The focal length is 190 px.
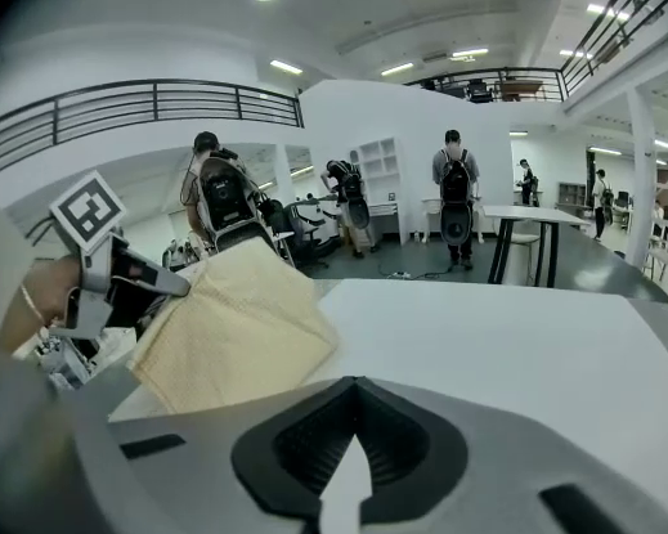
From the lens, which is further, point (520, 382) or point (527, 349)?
point (527, 349)

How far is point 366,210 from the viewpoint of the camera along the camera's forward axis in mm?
2728

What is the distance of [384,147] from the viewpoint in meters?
3.182

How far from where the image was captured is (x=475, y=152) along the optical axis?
2.441 meters

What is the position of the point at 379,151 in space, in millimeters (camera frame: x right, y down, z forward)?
(785, -2144, 3261)

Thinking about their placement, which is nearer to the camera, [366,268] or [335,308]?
[335,308]

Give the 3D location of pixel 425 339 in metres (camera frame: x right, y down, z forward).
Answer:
(0.140, 0.111, 0.266)

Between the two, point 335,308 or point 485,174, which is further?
point 485,174

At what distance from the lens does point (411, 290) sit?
411 mm

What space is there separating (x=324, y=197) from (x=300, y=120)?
2.159 meters

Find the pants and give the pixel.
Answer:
(240,326)

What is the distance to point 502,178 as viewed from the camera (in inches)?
92.00

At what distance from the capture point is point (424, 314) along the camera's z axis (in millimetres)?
324

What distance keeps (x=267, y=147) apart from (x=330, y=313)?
4.470 m

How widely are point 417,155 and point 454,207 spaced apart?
69.42 inches

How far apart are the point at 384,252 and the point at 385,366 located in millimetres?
2934

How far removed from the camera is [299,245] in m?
2.741

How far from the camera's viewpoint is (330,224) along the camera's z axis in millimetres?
3953
